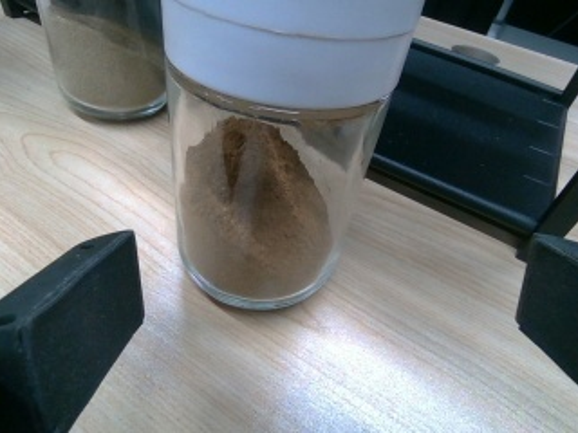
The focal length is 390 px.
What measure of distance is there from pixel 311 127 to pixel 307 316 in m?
0.079

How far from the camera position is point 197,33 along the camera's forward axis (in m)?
0.077

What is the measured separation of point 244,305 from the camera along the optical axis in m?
0.133

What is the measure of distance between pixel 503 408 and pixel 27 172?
0.211 meters

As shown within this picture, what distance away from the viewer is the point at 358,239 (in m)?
0.175

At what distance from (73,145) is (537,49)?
5.936ft

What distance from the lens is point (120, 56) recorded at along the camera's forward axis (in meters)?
0.188

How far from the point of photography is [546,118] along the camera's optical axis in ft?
0.905

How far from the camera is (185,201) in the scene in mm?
116

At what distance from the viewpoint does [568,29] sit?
1.539 m

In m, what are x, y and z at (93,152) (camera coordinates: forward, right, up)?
(0.194, -0.097, 0.032)

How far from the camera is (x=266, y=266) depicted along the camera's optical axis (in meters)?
0.119

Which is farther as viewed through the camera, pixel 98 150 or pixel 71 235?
pixel 98 150

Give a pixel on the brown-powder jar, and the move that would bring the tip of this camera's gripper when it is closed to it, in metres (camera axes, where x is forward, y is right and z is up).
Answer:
[268,181], offset (-0.015, -0.015, 0.015)

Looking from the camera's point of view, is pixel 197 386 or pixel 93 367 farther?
pixel 197 386

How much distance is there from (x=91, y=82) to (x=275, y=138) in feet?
0.497

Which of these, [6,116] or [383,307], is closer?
[383,307]

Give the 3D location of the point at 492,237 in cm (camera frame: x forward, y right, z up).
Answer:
(19.0, 9.9, -1.0)
